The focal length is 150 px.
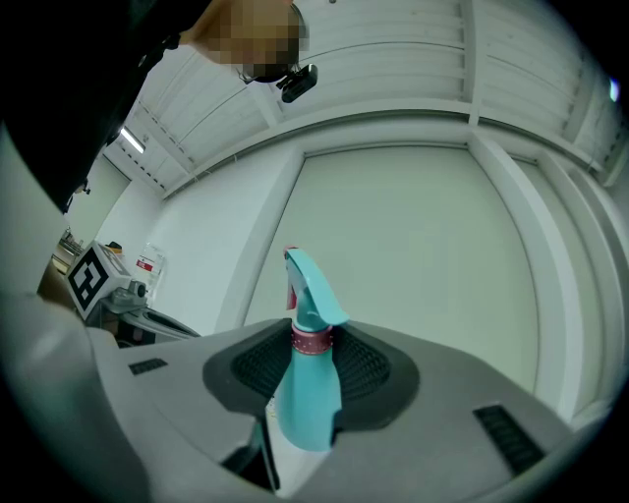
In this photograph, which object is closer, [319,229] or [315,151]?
[319,229]

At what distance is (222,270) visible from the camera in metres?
0.720

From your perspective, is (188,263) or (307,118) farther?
(307,118)

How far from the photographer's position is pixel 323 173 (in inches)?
44.70

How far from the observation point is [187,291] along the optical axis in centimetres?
75.0

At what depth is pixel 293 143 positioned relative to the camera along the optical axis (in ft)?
4.128

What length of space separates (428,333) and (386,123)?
1.485 m

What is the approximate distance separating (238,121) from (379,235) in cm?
198.4

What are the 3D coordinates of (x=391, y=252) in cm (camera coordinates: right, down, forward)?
(36.1, 1.7, 65.7)

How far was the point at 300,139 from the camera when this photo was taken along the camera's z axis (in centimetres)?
126.8

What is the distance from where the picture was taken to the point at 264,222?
2.951 feet

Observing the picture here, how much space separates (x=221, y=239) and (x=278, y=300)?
1.774ft

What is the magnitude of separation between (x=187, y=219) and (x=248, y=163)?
91.1 centimetres

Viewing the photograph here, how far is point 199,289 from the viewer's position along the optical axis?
71.7 cm

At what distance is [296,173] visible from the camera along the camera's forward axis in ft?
4.036

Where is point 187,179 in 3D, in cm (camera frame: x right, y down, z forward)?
(-237.8, -130.6, 211.5)

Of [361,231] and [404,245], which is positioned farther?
[361,231]
